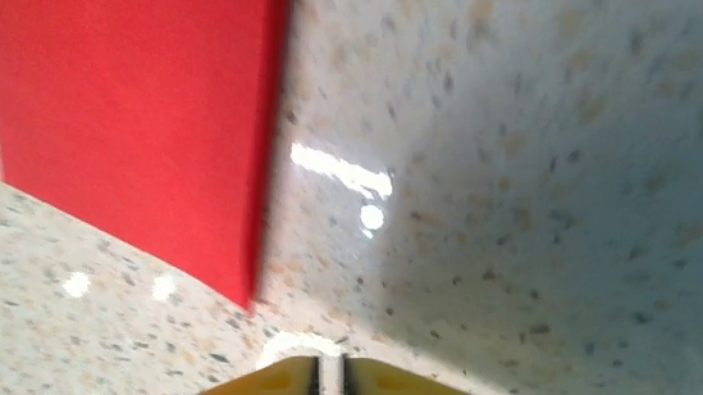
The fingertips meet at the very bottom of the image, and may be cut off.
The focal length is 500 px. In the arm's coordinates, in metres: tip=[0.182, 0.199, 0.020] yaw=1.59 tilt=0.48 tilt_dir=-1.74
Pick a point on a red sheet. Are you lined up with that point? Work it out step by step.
Red sheet: pixel (136, 23)
Going straight down, the gripper lands at: (366, 332)
Offset right in the picture ≈ -0.054 m
Offset up in the picture ≈ 0.061 m
Picture right, in the arm's axes = (cos(yaw), sin(yaw)) = (cos(1.59), sin(1.59)) = (-0.019, 1.000)
Picture up, in the arm's axes = (-sin(yaw), cos(yaw)) = (-1.000, -0.019)
Move = offset right * picture right + offset up * picture up = -0.054 * (-0.019, 1.000) + 0.061 * (-1.000, -0.019) = (-0.060, -0.055) m
New position = tip + move = (0.182, 0.199) + (-0.060, -0.055) = (0.122, 0.144) m
Length of the move = sqrt((-0.060)^2 + (-0.055)^2) = 0.081 m
Lined up (within 0.02 m)? 0.081 >= 0.02, so no
